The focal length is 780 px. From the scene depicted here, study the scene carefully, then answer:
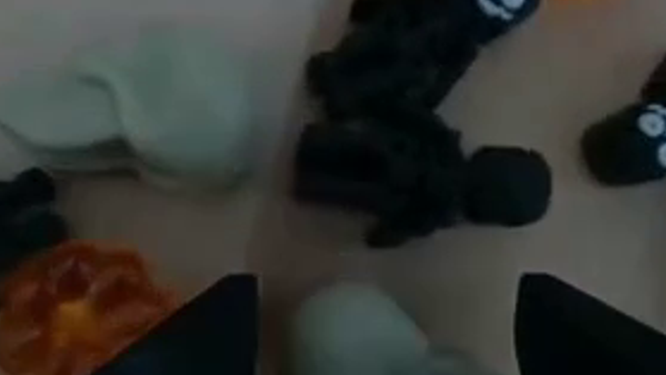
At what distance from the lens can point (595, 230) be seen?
0.391 feet

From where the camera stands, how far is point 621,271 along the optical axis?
0.120 metres

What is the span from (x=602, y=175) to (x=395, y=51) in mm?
37

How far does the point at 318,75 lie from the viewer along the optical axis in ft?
0.348

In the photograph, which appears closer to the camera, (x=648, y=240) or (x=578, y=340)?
(x=578, y=340)

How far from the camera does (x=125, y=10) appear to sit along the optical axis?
0.107m

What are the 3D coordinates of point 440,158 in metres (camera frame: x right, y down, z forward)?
(0.014, -0.004, 0.107)

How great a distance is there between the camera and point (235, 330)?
9.0cm

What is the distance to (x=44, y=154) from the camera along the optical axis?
9.6 cm

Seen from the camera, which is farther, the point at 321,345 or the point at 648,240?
the point at 648,240

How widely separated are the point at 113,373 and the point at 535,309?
0.171 ft

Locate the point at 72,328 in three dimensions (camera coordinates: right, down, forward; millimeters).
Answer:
(-33, 18, 97)

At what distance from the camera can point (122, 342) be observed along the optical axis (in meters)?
0.098

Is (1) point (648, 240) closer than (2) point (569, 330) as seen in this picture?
No

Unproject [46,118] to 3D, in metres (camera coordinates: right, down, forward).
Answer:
(-0.035, -0.008, 0.094)

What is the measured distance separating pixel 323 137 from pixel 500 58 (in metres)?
0.032

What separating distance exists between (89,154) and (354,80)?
36 mm

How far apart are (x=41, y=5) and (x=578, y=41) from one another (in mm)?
79

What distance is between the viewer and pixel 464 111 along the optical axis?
116 millimetres

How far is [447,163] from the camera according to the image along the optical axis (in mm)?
107

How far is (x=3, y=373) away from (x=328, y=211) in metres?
0.048
